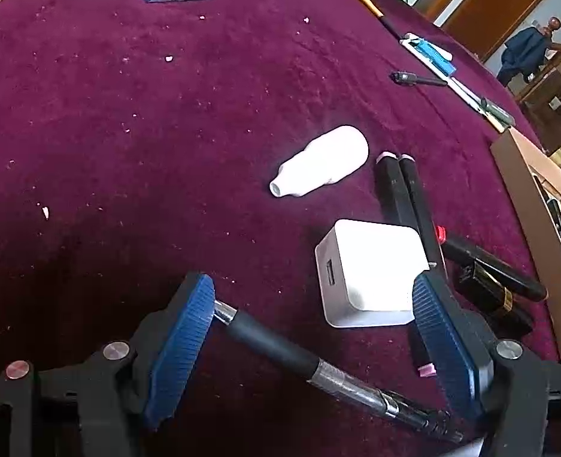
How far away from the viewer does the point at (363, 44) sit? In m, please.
0.371 m, roughly.
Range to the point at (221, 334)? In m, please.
The depth is 0.136 m.
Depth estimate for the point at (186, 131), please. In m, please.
I'd say 0.180 m.
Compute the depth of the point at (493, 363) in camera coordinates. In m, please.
Roughly 0.072 m from the viewpoint.
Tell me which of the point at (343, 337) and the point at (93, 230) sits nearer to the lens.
The point at (93, 230) sits closer.
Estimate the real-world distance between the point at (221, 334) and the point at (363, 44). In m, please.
roughly 0.359 m
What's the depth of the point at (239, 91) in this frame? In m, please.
The point at (239, 91) sits about 0.217 m away.
